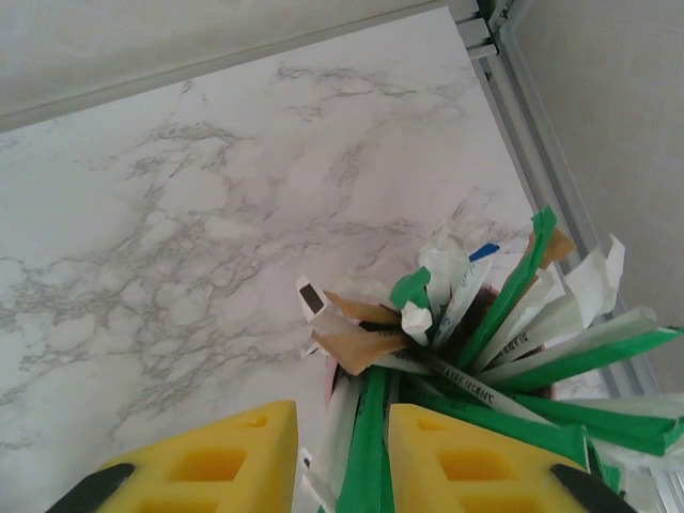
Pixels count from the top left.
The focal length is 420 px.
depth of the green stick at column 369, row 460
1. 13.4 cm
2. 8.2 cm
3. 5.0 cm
1
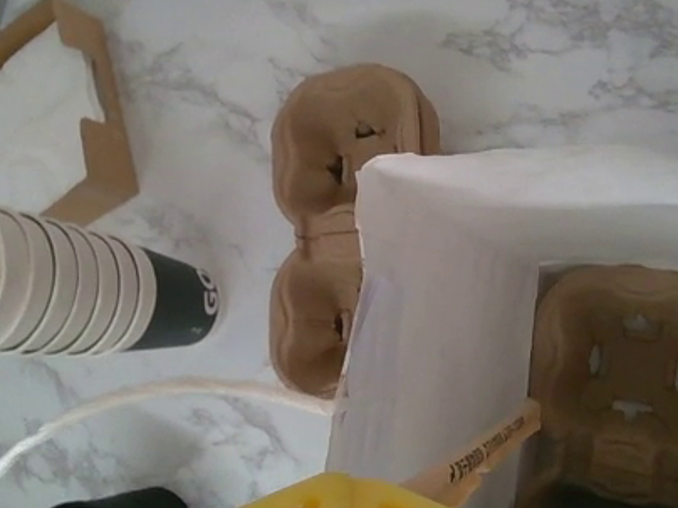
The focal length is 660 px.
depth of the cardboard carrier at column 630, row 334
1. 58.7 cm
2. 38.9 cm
2
